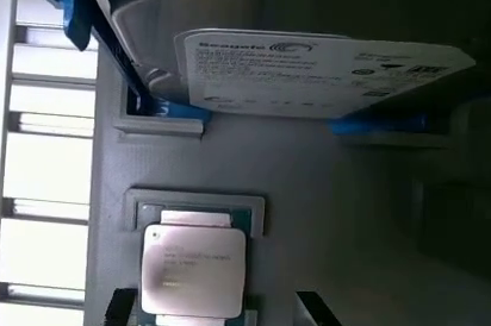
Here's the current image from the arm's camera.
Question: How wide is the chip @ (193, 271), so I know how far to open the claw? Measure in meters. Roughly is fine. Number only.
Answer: 0.04

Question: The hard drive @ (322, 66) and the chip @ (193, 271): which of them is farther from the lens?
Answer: chip

